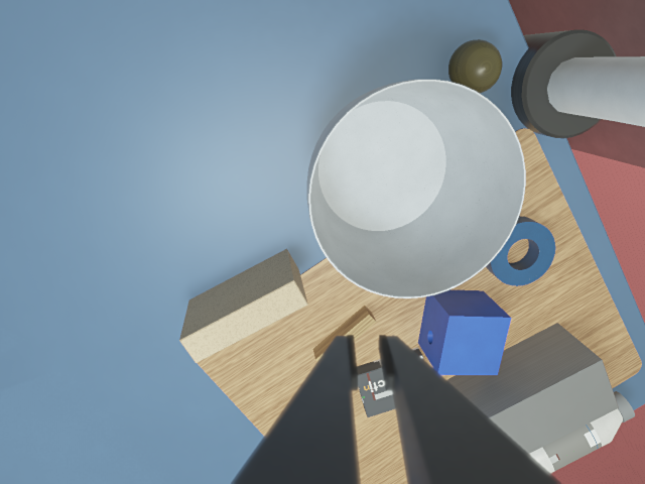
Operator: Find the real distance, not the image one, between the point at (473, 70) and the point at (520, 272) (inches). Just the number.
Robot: 8
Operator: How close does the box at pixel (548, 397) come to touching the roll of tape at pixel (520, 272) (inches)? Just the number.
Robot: 3
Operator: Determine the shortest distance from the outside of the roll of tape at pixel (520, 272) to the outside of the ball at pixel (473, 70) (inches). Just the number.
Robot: 5
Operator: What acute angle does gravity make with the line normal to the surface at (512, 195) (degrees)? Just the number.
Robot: 87
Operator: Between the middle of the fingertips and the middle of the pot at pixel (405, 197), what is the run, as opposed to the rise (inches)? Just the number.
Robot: 4
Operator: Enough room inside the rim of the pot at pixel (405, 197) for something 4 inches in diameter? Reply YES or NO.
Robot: YES.
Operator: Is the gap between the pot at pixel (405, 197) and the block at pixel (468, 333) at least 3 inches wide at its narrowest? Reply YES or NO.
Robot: NO.
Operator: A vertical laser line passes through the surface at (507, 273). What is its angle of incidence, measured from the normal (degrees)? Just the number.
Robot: 1
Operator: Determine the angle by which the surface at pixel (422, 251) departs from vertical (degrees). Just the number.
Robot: 13
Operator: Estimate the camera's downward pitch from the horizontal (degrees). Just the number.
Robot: 69
